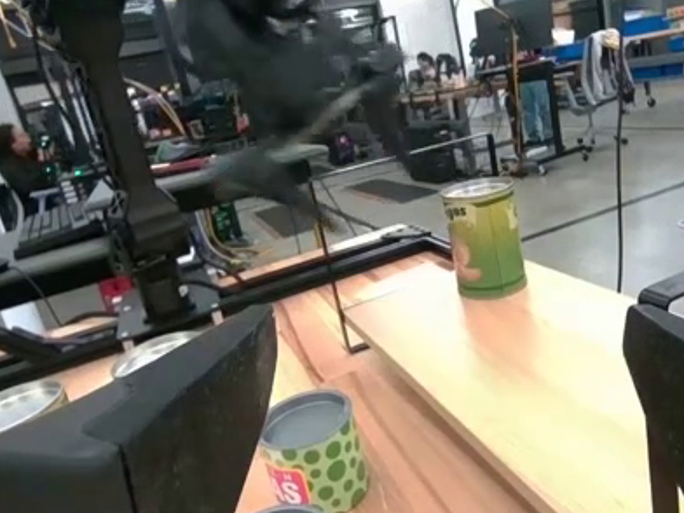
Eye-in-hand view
<question>To pass between the green can seen at (x=477, y=199) and the green-labelled can seen at (x=311, y=440) without going around either, which side of the green-labelled can seen at (x=311, y=440) should the fingers skim past, right or left? Format: JSON</question>
<answer>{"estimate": "right"}</answer>
<question>For a vector drawn from the green can seen at (x=477, y=199) to the green-labelled can seen at (x=311, y=440) in image coordinates, does its horizontal component point right or left? Format: JSON</question>
<answer>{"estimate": "left"}</answer>
<question>If someone viewed this photo upside down, would the green can seen at (x=477, y=199) look lower than the green-labelled can seen at (x=311, y=440) to them? Format: JSON</question>
<answer>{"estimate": "yes"}</answer>
<question>If this image were a map with north pointing down, which of the green-labelled can seen at (x=311, y=440) or the green can seen at (x=477, y=199) would lie further north? Format: JSON</question>
<answer>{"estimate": "the green-labelled can"}</answer>
